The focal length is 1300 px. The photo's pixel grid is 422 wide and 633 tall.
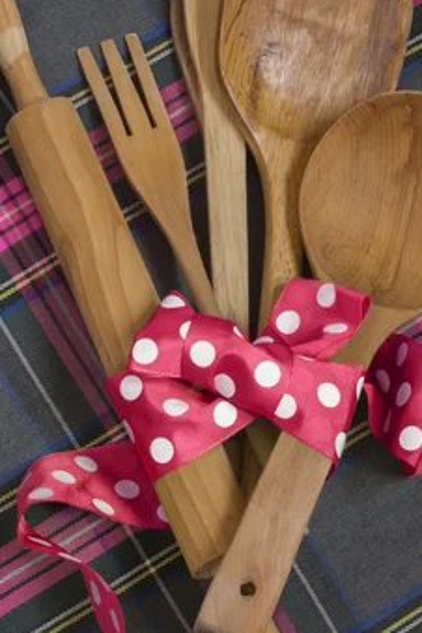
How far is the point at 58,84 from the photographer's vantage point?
28.6 inches

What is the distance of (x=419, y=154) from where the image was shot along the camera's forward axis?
674 millimetres

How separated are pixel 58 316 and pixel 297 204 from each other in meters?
0.14

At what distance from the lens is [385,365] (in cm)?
69

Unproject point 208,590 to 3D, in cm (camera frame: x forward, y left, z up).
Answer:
(63, 0, -13)

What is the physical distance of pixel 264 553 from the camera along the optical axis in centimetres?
61

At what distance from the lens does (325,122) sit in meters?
0.69

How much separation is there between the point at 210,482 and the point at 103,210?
155 mm

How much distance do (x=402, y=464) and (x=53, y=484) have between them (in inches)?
7.3

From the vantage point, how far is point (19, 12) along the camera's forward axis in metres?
0.73

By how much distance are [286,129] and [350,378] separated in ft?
0.47

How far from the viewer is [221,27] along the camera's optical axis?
27.5 inches

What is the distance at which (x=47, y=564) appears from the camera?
687 millimetres

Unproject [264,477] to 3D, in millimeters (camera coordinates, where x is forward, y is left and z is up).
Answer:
(626, -26, -78)

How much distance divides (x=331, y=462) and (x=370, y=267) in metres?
0.11

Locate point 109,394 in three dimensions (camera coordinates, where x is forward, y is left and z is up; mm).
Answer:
(699, 55, -42)

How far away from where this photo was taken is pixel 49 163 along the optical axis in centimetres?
68

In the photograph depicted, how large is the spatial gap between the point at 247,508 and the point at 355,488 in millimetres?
99
